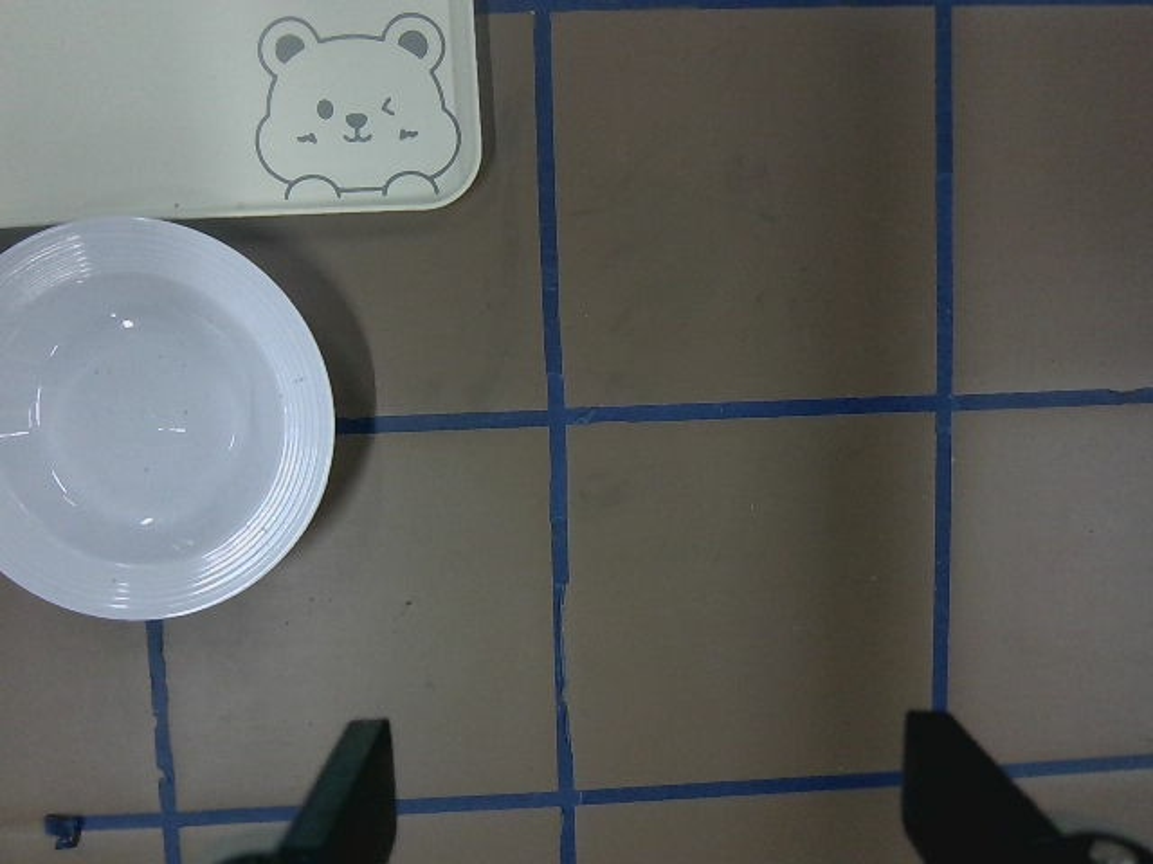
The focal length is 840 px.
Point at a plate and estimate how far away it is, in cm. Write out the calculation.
Location: (154, 416)
Edge pixels: (167, 224), (167, 618)
Apparent size = 618 - 224 = 394 px
True size ≈ 21.9 cm
Distance = focal length × true size / apparent size = 840 × 21.9 / 394 = 46.7 cm
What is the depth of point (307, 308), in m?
0.491
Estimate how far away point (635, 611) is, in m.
0.515
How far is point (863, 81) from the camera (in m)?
0.494
